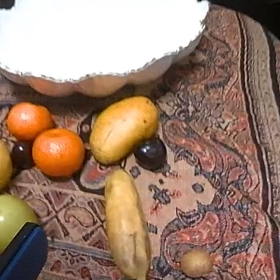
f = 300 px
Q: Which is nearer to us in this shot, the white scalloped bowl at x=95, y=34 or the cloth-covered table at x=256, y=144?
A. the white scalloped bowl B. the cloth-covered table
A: B
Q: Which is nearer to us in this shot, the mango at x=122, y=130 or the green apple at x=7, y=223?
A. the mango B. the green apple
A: B
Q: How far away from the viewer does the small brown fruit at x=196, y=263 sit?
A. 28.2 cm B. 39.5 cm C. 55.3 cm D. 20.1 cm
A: D
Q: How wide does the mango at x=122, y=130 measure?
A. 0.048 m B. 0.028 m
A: A
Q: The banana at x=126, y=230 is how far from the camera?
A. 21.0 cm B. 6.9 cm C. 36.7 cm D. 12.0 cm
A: A
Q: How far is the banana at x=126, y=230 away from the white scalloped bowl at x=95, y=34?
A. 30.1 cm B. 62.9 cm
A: A
